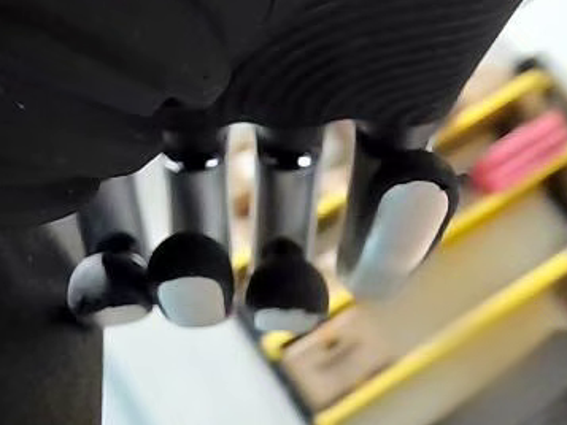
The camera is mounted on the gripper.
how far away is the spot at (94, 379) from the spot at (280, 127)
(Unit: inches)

2.6 in

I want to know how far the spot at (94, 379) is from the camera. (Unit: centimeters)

9.7 cm

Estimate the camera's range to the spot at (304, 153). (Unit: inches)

4.4 in

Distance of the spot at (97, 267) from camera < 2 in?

no

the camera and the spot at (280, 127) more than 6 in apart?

no

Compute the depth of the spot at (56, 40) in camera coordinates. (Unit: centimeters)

5.3 cm

